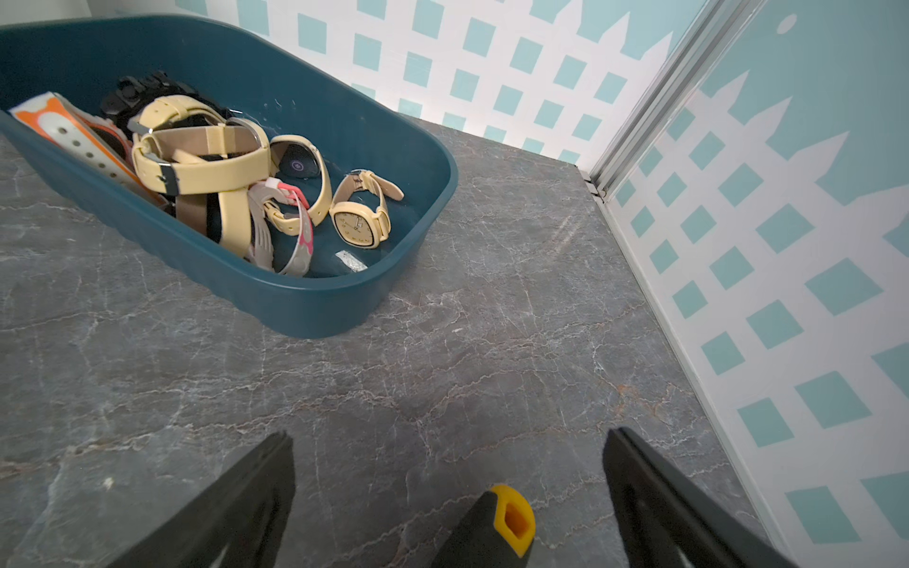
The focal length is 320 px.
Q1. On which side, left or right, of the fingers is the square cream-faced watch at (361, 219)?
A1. Going by the photo, left.

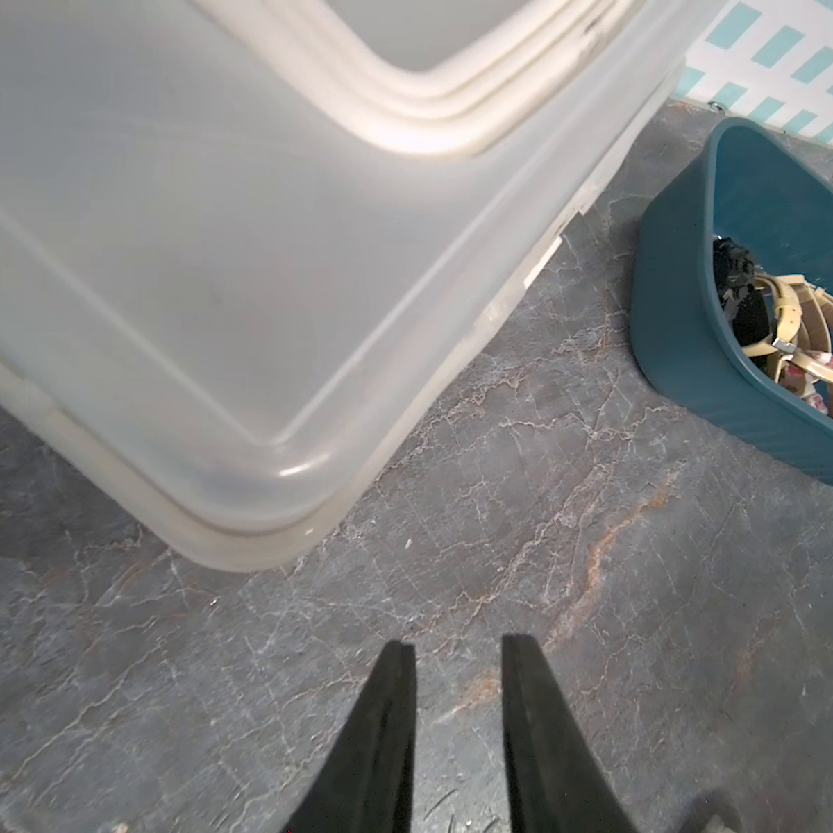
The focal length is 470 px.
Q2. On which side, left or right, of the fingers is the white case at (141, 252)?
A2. Going by the photo, left.

